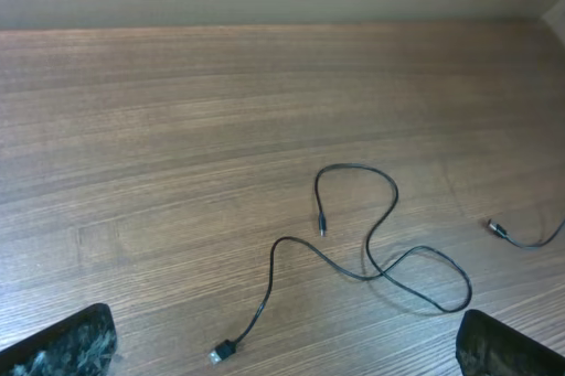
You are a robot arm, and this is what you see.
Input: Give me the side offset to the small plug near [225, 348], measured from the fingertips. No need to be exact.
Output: 6 cm to the left
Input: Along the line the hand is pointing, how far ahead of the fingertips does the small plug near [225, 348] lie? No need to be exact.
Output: 18 cm
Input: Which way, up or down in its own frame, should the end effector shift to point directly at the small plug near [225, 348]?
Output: down
